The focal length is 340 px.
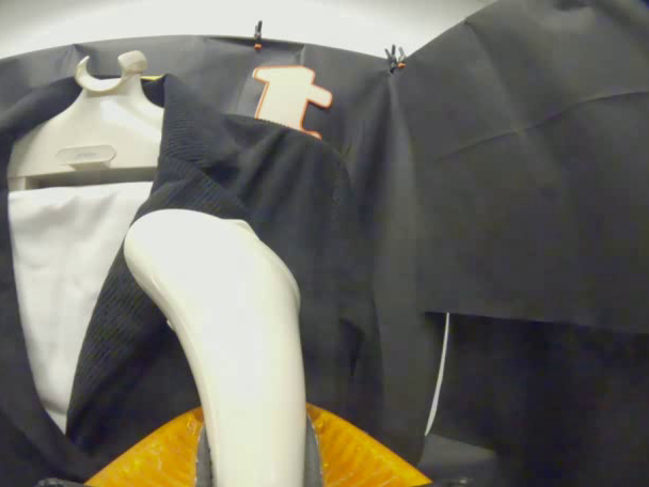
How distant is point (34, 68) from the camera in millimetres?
483

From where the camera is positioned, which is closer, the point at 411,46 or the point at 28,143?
the point at 28,143

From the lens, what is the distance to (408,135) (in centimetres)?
81.4

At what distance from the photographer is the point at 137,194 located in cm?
19.2

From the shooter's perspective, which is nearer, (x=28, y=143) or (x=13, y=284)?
(x=13, y=284)

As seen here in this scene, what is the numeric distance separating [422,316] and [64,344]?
0.71 m

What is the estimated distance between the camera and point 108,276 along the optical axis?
15.9cm

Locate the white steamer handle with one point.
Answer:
(233, 361)

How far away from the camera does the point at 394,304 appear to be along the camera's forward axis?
2.562 feet

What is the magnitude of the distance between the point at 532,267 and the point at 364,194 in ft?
1.51

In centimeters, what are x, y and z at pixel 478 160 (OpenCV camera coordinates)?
(30.4, -18.5, 60.0)

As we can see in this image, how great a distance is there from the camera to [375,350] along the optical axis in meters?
0.23

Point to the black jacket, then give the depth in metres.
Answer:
(269, 188), 0.218 metres

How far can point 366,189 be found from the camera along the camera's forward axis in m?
0.83

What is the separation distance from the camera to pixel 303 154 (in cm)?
24.0

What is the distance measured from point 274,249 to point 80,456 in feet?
0.67

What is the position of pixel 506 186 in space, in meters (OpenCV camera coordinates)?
(0.326, -0.119, 0.539)

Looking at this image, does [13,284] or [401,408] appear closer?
[13,284]

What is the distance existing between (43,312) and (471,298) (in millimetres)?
636
